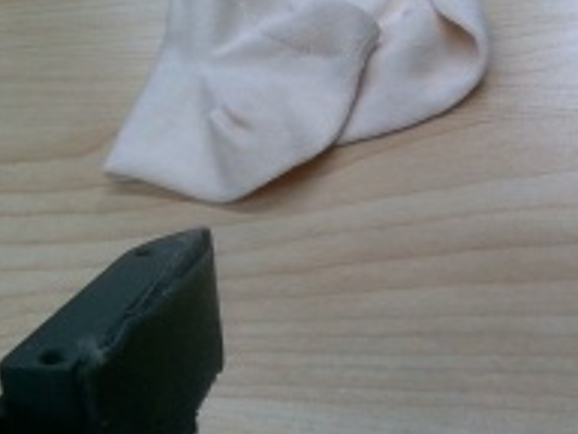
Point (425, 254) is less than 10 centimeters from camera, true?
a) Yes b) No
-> b) No
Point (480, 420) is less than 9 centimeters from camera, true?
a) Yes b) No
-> b) No
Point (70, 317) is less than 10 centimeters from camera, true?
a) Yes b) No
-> a) Yes
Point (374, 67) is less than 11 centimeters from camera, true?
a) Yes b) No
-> b) No
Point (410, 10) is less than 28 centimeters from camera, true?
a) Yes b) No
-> a) Yes
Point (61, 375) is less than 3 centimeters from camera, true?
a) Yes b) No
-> b) No
